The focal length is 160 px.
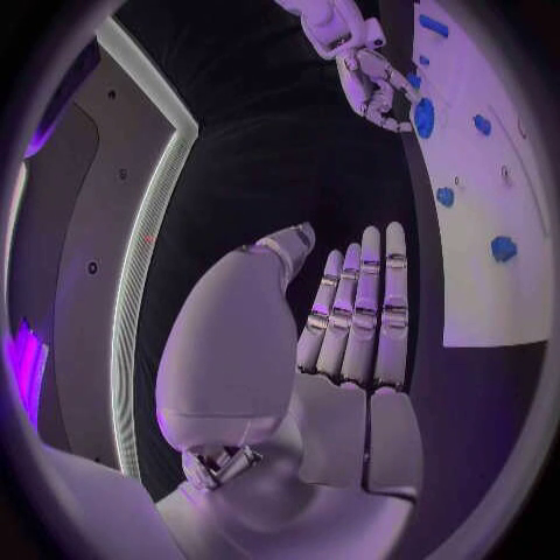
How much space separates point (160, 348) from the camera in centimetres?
68.9
